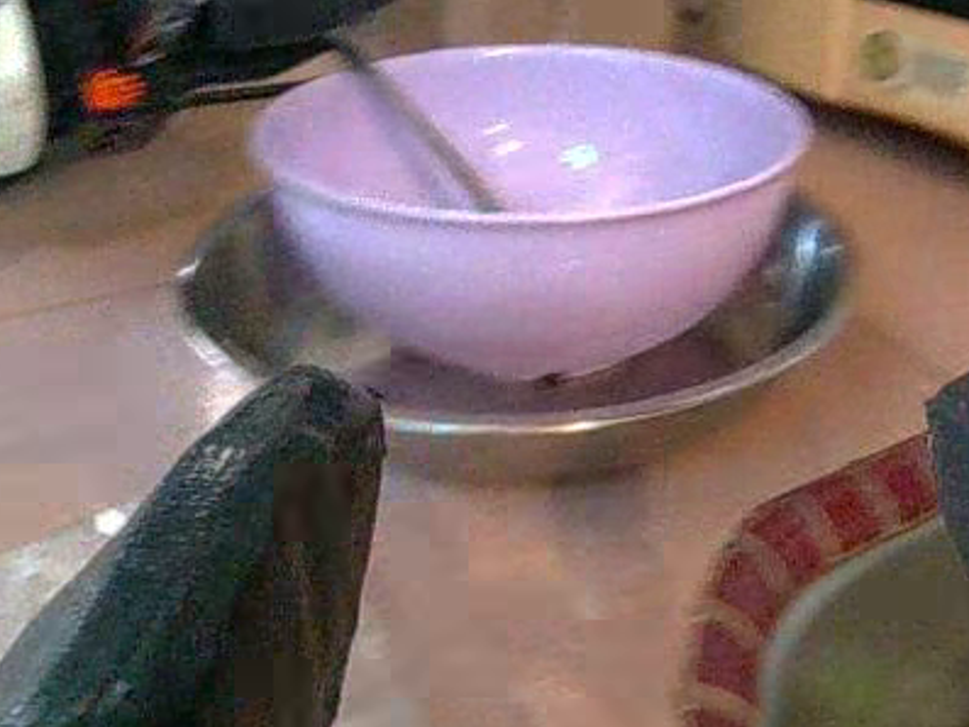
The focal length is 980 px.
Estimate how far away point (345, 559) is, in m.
0.089
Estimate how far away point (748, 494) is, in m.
0.231
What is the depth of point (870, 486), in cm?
23.5
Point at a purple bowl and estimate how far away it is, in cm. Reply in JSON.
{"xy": [638, 164], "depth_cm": 31.2}
